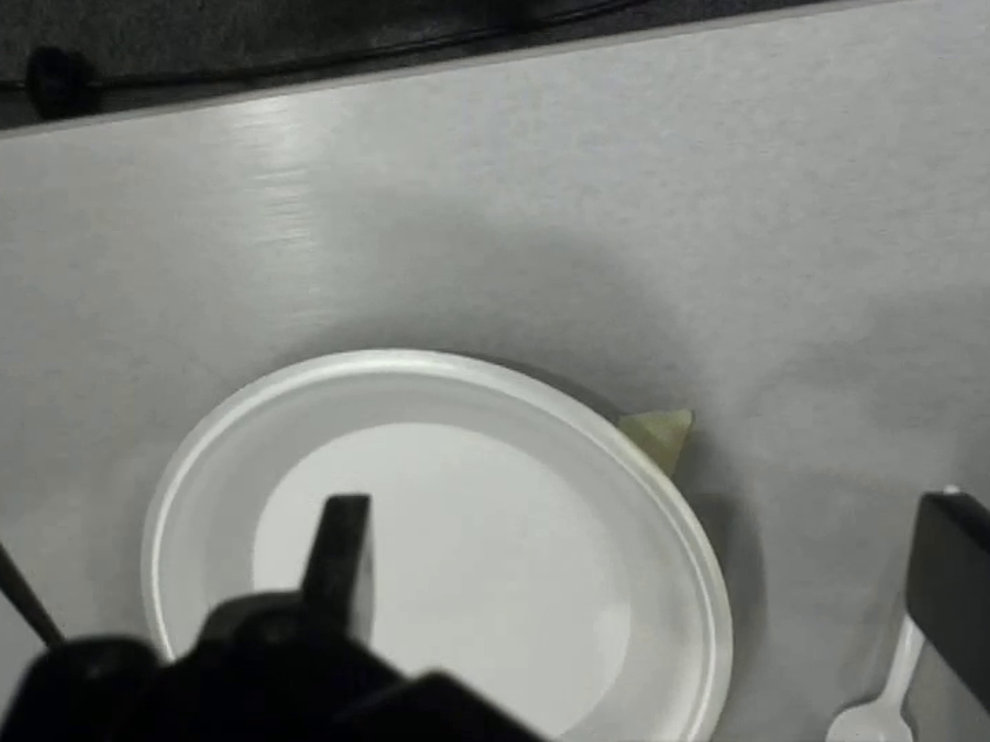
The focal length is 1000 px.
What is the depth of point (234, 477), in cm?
39.8
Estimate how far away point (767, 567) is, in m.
0.37
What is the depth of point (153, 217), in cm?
36.7
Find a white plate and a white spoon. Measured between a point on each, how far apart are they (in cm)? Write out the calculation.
White plate: pixel (546, 570), depth ≈ 38.3 cm
White spoon: pixel (868, 724), depth ≈ 38.3 cm
Difference in the image plane ≈ 13.6 cm
Depth difference = 38.3 - 38.3 = 0.0 cm
Total distance = √(difference in the image plane² + depth difference²) = √(13.6² + 0.0²) = 13.6 cm
